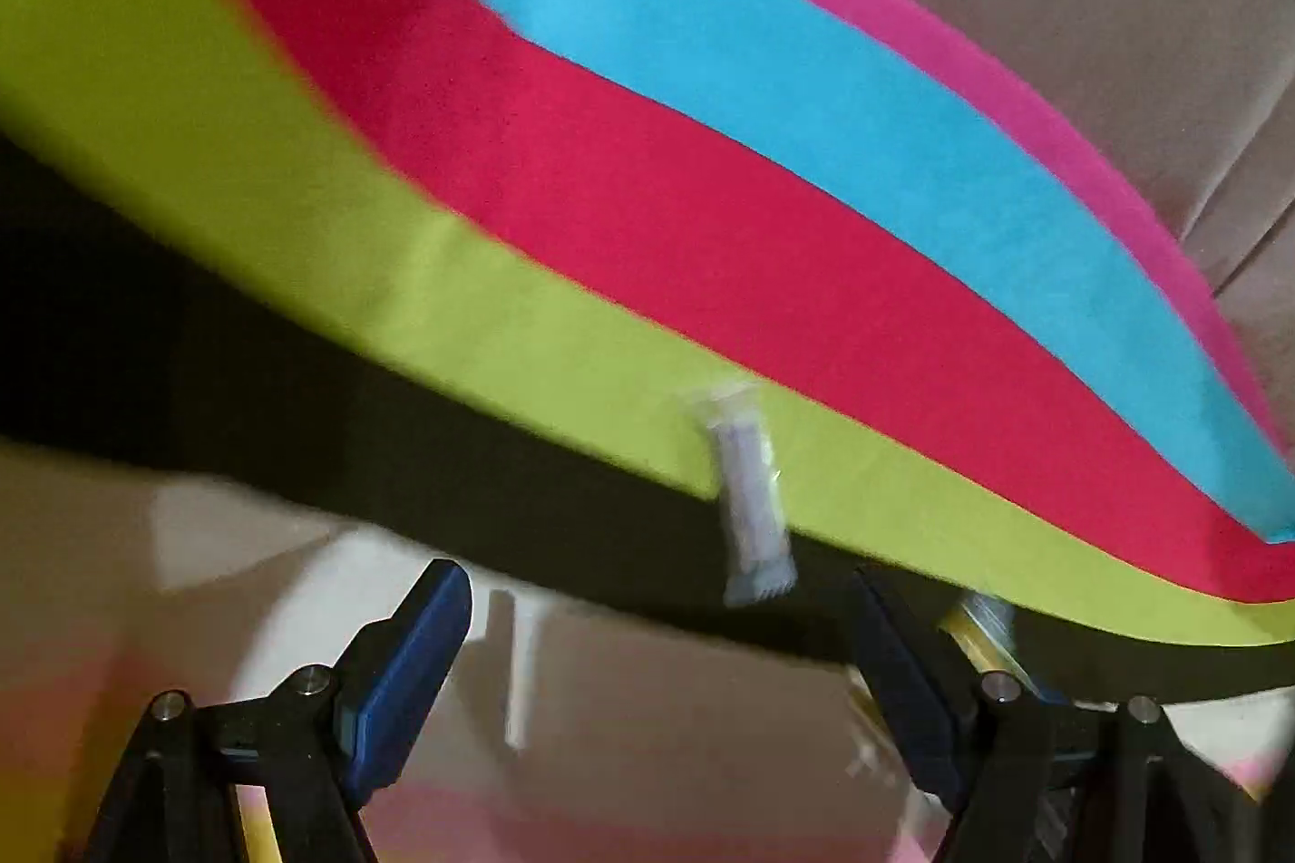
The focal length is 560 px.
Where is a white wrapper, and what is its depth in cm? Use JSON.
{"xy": [751, 498], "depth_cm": 14.5}
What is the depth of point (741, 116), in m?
0.15
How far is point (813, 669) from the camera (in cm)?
14.5
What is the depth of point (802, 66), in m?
0.14
